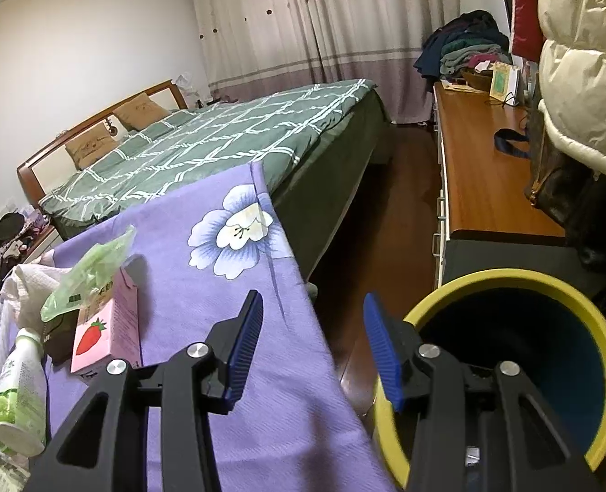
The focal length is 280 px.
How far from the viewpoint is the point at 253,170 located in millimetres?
361

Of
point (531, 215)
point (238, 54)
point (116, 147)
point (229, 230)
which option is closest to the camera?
point (229, 230)

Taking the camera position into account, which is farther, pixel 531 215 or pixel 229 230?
pixel 531 215

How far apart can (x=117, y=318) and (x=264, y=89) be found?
318.8cm

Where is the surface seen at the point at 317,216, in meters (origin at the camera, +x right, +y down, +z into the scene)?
(0.051, -0.104, 0.986)

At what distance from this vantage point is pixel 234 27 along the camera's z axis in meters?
2.378

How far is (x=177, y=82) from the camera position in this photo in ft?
8.232

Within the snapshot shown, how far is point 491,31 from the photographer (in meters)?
1.229

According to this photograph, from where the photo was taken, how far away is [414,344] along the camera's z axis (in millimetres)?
81

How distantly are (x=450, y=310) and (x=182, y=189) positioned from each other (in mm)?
371

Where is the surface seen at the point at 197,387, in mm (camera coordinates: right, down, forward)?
(-30, 40, 67)

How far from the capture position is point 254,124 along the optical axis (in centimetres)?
135.9

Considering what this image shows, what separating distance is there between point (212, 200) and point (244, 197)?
0.166 ft

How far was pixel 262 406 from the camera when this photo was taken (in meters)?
0.144

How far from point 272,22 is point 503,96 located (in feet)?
8.069

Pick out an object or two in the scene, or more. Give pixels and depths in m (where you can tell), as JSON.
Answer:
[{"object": "strawberry carton", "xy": [108, 332], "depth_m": 0.163}, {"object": "green-labelled bottle", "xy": [19, 386]}]

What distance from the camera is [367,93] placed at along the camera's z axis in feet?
5.173

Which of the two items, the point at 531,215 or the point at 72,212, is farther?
the point at 72,212
